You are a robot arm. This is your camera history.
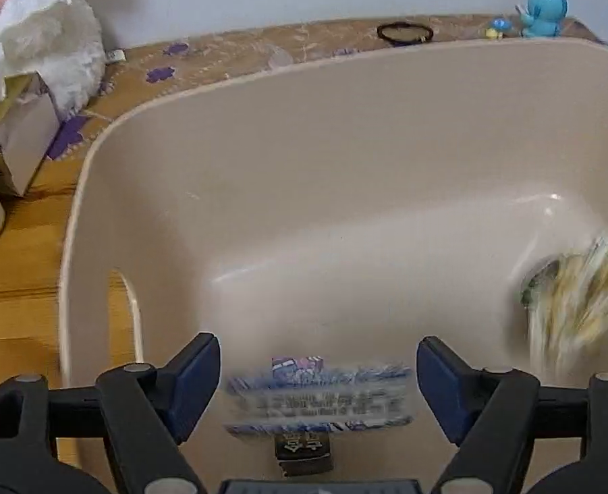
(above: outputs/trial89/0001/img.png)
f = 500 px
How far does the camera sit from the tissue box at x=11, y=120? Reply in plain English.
Looks like 33.1 cm.
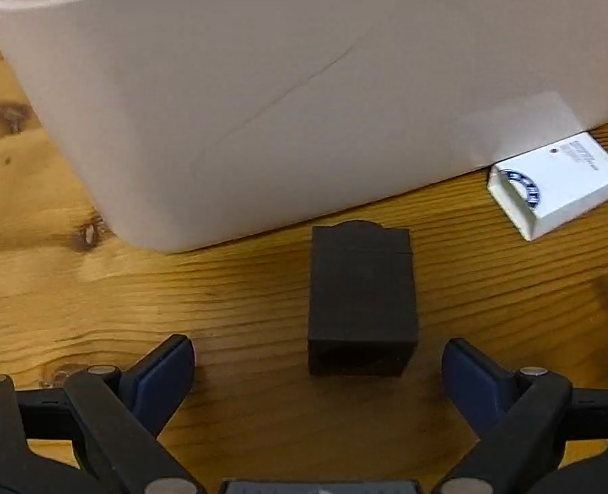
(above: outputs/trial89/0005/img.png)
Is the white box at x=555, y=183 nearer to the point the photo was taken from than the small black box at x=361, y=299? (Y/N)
N
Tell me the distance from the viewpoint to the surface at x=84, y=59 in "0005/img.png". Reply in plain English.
9.4 cm or so.
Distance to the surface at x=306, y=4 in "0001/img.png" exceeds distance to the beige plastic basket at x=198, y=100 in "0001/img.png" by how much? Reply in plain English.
Depth difference is 29.1 cm.
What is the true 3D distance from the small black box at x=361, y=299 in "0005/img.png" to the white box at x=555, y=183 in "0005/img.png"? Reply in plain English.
Looks like 10.5 cm.
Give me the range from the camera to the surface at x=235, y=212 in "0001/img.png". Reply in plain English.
About 26.4 cm.
